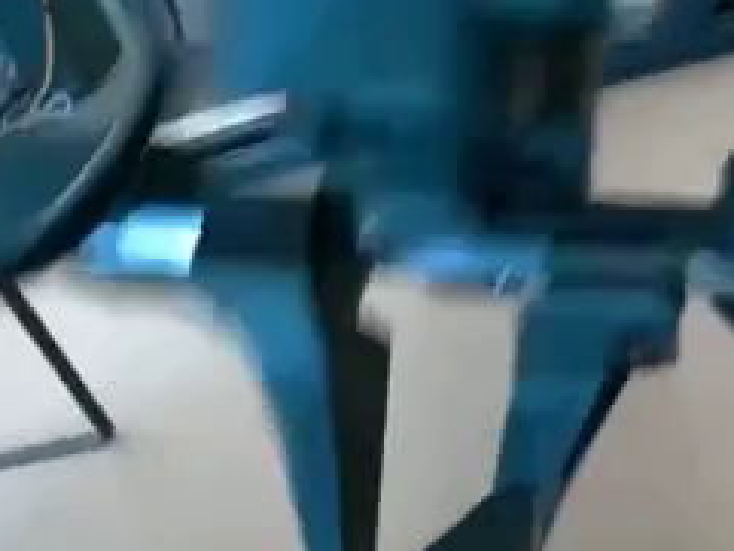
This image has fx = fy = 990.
Query: distance camera point (491, 394)
Tell me briefly.
Result: It's roughly 16.4 inches from the lens.
Query: So how far away from us is point (293, 266) in this picture? Tell me briefly.
Result: The depth is 7.9 inches.
Query: Compare the depth of point (552, 47) and point (342, 494); which is closer to the camera? Tell me briefly.
Result: Point (552, 47) is closer to the camera.
